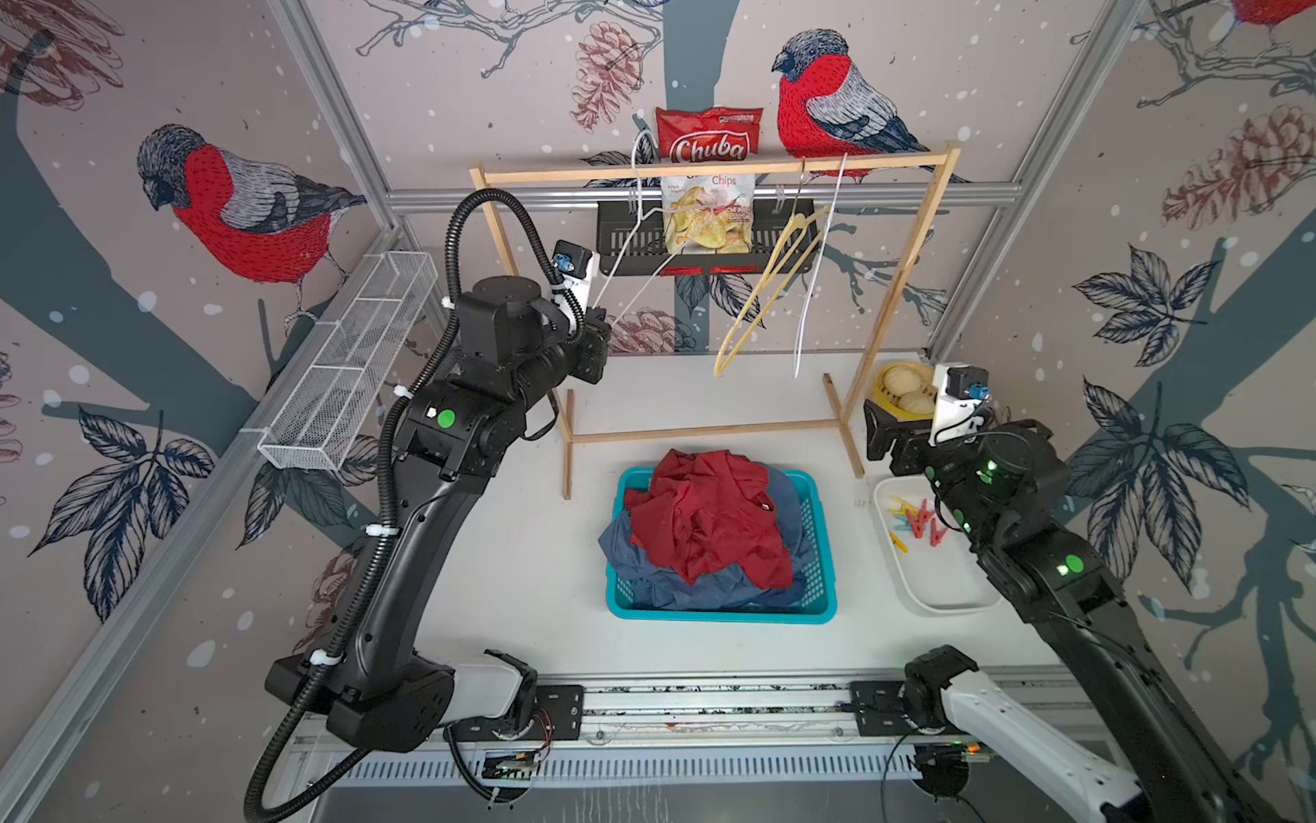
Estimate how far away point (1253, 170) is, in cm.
58.4
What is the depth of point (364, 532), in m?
0.91
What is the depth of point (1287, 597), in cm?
56.6
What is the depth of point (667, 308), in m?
1.20
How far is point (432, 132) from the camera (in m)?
0.87
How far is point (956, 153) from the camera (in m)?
0.62
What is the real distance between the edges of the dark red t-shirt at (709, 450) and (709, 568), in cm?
18.4
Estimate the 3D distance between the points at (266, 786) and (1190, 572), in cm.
103.5
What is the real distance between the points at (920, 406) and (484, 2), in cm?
104.8
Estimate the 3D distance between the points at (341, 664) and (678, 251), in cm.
74.4
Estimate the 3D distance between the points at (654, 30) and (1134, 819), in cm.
109.9
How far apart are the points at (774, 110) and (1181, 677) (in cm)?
104.1
